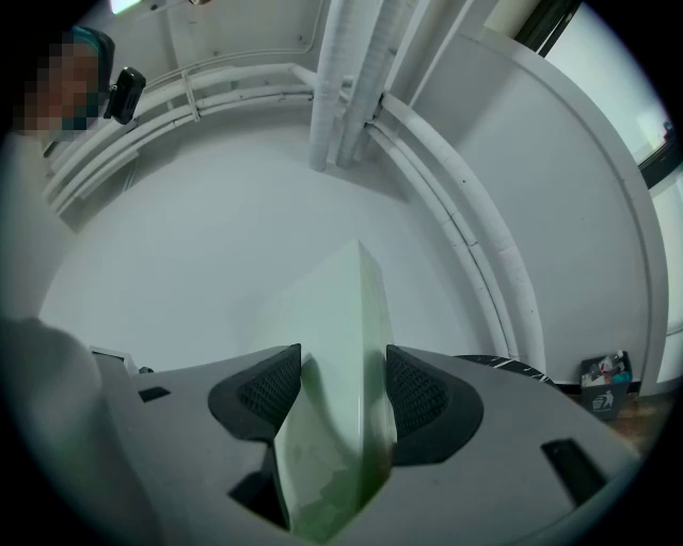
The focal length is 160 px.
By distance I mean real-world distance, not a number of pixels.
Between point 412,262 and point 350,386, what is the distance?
0.922m

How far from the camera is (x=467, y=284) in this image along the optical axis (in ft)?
2.694

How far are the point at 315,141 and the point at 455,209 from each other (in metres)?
0.818

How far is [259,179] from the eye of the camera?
0.846m

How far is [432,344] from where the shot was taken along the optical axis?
30.44 inches

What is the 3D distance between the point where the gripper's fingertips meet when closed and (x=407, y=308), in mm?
795

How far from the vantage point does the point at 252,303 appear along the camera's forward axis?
65.7cm

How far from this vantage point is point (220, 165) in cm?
82.0

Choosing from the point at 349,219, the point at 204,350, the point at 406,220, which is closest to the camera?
the point at 204,350

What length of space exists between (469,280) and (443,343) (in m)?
0.398

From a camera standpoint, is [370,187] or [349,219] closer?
[349,219]

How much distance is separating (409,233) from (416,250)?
0.119 meters

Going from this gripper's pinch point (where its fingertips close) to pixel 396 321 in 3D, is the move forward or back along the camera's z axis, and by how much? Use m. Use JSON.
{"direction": "forward", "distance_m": 0.666}

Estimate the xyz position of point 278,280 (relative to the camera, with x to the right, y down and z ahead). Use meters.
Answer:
(-0.294, 0.049, 0.712)

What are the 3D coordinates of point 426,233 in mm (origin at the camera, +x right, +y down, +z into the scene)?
(565, -251, 995)

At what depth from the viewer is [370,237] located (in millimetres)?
888

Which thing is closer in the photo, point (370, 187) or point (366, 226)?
point (366, 226)

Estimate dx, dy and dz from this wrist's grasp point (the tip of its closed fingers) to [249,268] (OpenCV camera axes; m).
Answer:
(-0.427, -0.063, 0.589)

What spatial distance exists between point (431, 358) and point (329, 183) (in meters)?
1.064

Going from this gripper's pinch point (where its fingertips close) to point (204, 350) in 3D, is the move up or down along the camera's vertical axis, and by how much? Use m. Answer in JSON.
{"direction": "down", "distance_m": 0.304}

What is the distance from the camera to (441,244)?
918 millimetres

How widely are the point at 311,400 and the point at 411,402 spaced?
0.207 ft

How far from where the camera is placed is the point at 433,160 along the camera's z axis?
2.006 feet

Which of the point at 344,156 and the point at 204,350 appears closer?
the point at 204,350

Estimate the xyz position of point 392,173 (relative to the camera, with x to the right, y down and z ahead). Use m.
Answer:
(0.366, -0.710, 1.047)

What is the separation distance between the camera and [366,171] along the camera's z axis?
1057 mm

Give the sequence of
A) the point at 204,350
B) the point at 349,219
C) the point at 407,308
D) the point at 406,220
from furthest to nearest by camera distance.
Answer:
the point at 406,220, the point at 349,219, the point at 407,308, the point at 204,350
